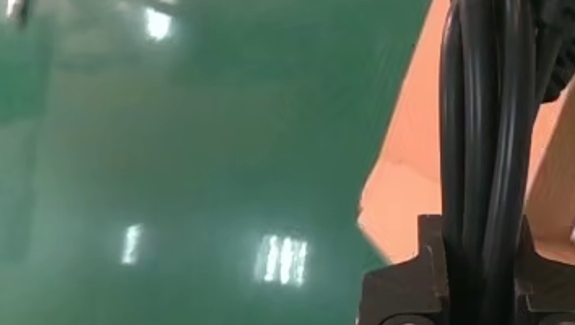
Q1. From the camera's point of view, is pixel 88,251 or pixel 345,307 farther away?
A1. That's pixel 88,251.

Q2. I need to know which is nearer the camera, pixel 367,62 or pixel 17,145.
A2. It looks like pixel 367,62 is nearer.

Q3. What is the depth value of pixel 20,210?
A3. I'd say 2.04 m.

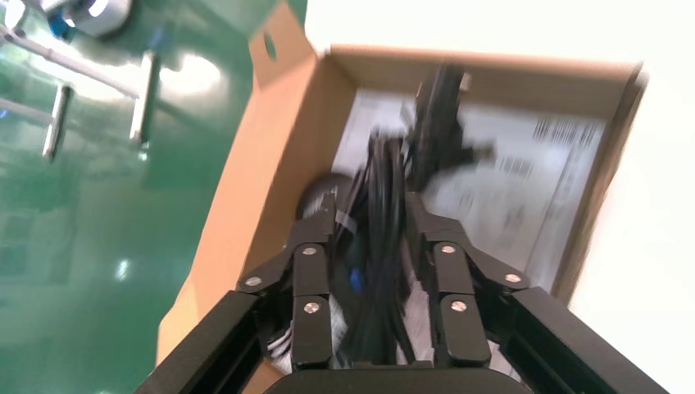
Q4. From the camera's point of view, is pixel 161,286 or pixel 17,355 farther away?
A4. That's pixel 17,355.

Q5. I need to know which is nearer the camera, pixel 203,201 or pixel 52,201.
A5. It looks like pixel 203,201 is nearer.

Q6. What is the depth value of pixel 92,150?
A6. I'd say 1.61 m.

